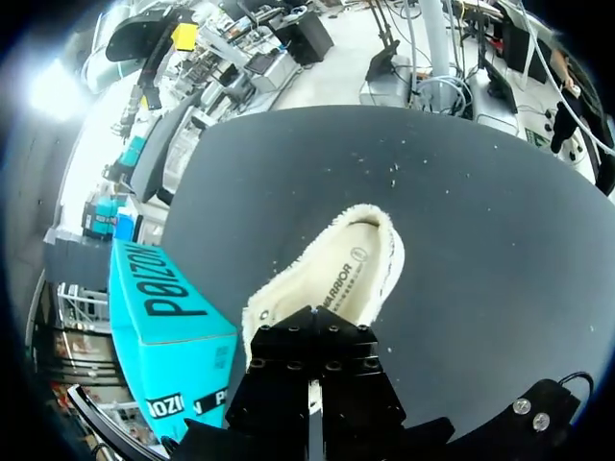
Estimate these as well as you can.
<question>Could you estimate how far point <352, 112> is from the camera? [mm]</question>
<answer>Depth: 255 millimetres.</answer>
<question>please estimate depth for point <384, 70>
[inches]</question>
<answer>About 27.7 inches.</answer>
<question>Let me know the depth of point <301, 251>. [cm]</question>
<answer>Its depth is about 24.4 centimetres.</answer>
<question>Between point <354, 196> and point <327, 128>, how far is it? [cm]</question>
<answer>Around 12.4 centimetres.</answer>
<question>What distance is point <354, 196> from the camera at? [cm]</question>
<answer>22.7 centimetres from the camera.</answer>
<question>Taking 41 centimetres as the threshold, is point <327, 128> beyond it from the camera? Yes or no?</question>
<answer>no</answer>
